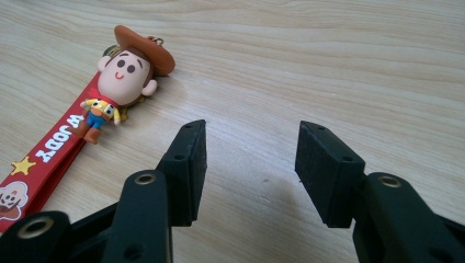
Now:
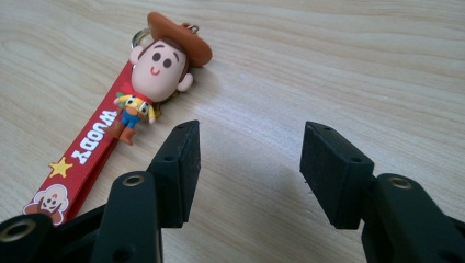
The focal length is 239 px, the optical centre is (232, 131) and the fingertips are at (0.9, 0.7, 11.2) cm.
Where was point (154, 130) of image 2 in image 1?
[120, 133]
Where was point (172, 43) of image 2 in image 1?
[137, 52]
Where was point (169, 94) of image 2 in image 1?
[134, 98]
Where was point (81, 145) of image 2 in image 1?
[46, 145]
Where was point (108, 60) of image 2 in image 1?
[81, 74]
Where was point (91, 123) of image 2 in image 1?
[58, 126]
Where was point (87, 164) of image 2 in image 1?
[50, 163]
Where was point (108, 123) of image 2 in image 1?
[74, 125]
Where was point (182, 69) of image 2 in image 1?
[146, 76]
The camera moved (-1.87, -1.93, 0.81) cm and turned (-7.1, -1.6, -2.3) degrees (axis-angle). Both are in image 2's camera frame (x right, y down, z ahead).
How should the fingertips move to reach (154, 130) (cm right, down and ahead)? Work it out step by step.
Same point in image 1: (120, 133)
Lens distortion: small
With the camera's turn undone = (120, 133) rotated by (7.1, 1.6, 2.3) degrees = (128, 99)
Parallax in y = 99 - 130 = -31 px
Pixels from centre = 99 - 131 = -32 px
Depth = (focal length * move down - pixels from centre * move ahead) / parallax = (239 * (-1.93) - (-32) * 0.81) / (-31) = (-461.27 - (-25.92)) / (-31) = -435.35 / (-31) = 14.0 cm
Right of the camera = (x - centre x) * depth / focal length = (154 - 232) * 14.0 / 239 = -4.6 cm
Down from the camera = (y - centre y) * depth / focal length = (130 - 131) * 14.0 / 239 = -0.1 cm
From the fingertips = (right, down, depth) - fingertips = (-4.6, -0.1, 14.0) - (0.9, 0.7, 11.2) = (-5.5, -0.8, 2.8) cm
If I closed now, would that point be between the fingertips? no
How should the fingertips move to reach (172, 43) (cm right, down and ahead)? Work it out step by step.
Same point in image 1: (137, 52)
Lens distortion: small
With the camera's turn undone = (137, 52) rotated by (7.1, 1.6, 2.3) degrees = (144, 15)
Parallax in x = 144 - 172 = -28 px
Pixels from centre = 144 - 232 = -88 px
Depth = (focal length * move right - pixels from centre * move ahead) / parallax = (239 * (-1.87) - (-88) * 0.81) / (-28) = (-446.93 - (-71.28)) / (-28) = -375.65 / (-28) = 13.4 cm
Right of the camera = (x - centre x) * depth / focal length = (172 - 232) * 13.4 / 239 = -3.4 cm
Down from the camera = (y - centre y) * depth / focal length = (43 - 131) * 13.4 / 239 = -4.9 cm
From the fingertips = (right, down, depth) - fingertips = (-3.4, -4.9, 13.4) - (0.9, 0.7, 11.2) = (-4.3, -5.6, 2.2) cm
If I closed now, would that point be between the fingertips? no
